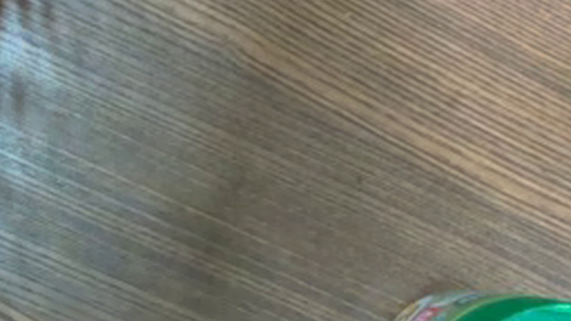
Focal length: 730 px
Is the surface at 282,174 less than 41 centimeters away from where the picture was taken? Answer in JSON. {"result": true}
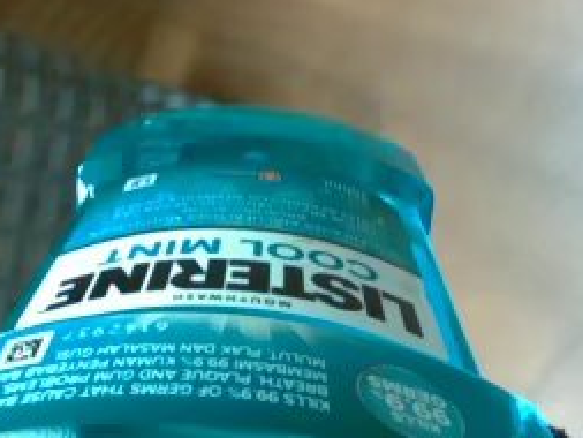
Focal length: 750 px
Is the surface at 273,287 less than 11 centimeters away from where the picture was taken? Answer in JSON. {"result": true}
